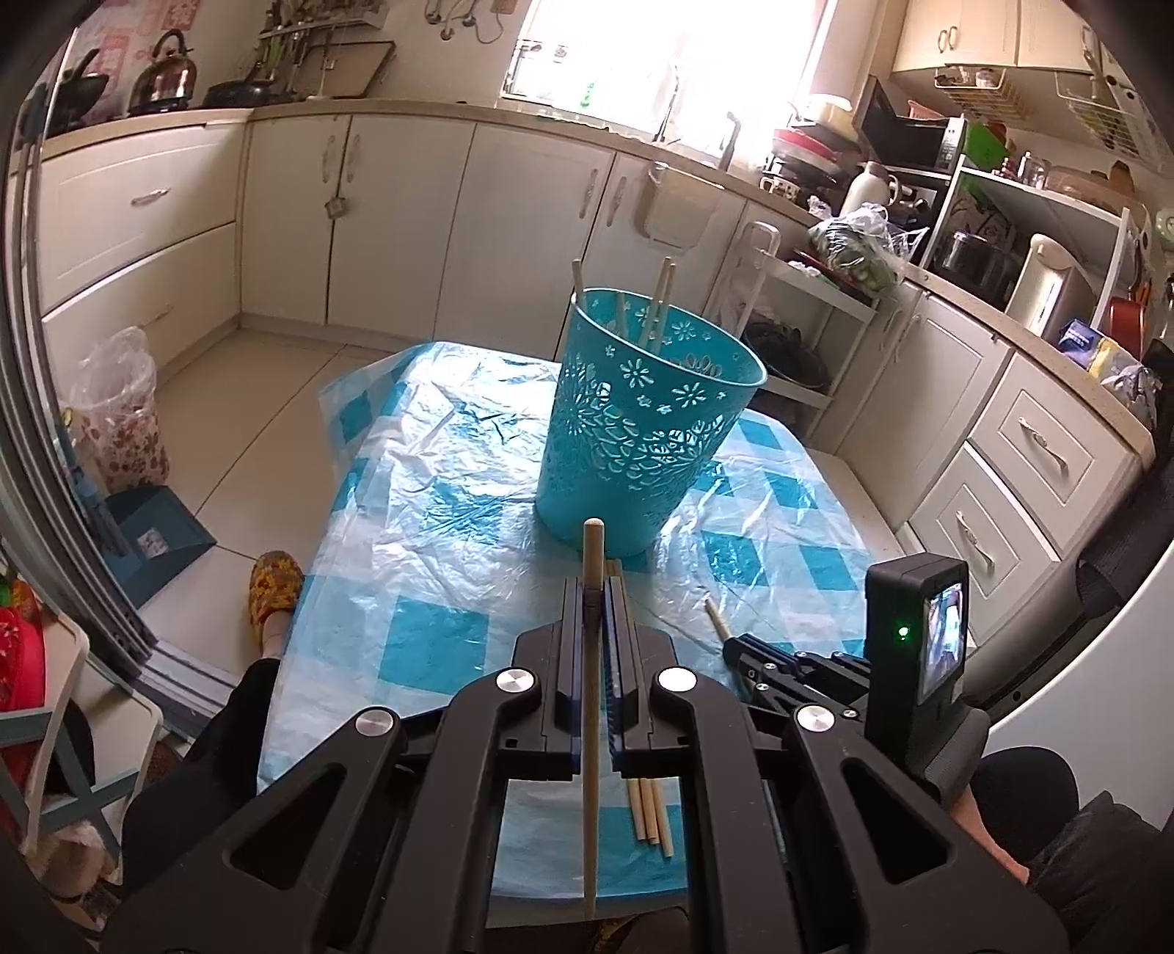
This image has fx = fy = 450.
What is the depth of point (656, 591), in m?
0.310
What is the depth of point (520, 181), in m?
0.980
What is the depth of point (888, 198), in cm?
92.9
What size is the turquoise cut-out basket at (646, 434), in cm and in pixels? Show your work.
Physical size ~ 19.2 cm
Edges: (545, 523), (690, 313)
Apparent size = sqrt((690 - 545)**2 + (523 - 313)**2) = 255 px
